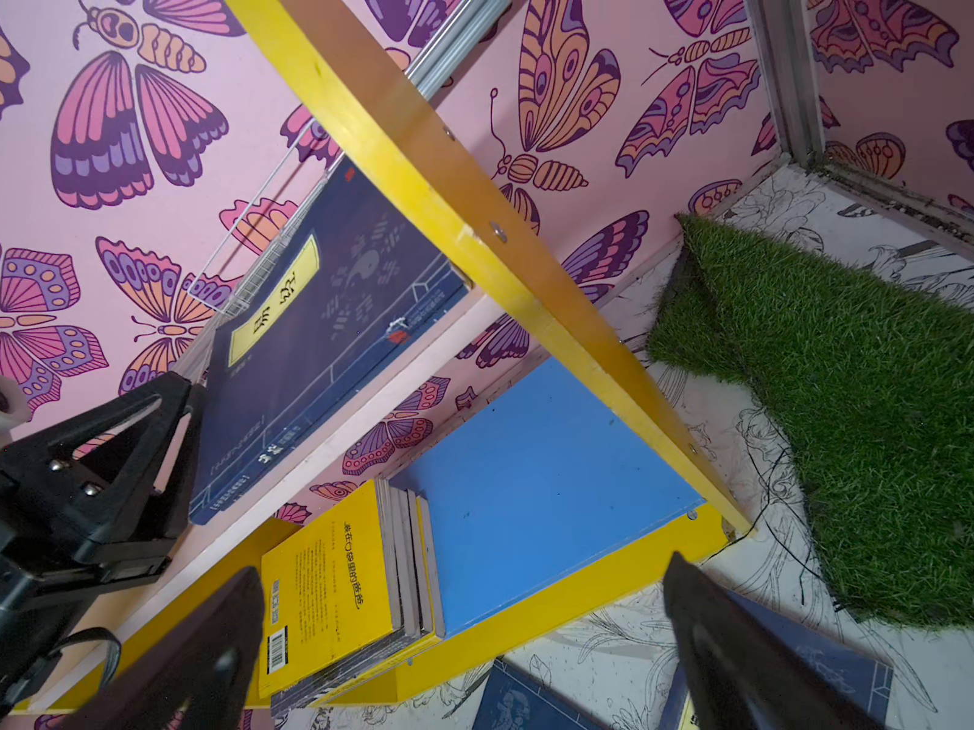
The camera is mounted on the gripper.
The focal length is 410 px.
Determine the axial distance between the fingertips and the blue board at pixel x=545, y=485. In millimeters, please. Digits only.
252
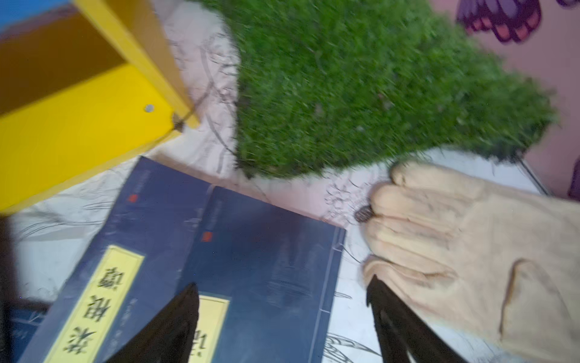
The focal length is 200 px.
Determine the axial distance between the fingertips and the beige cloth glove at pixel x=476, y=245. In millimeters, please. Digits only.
81
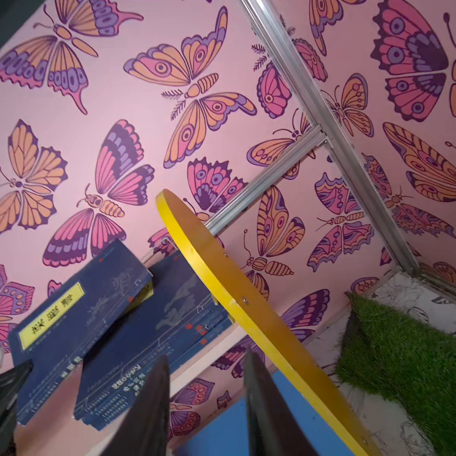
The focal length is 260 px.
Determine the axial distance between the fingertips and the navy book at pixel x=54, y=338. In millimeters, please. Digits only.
154
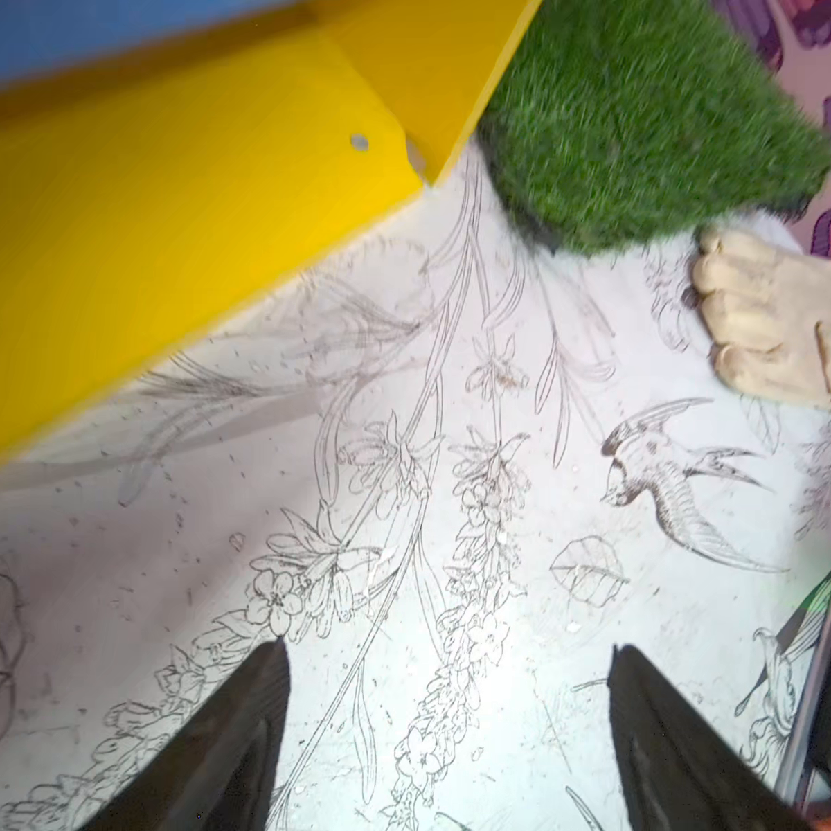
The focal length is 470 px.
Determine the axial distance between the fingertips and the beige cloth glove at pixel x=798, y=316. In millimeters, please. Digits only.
306
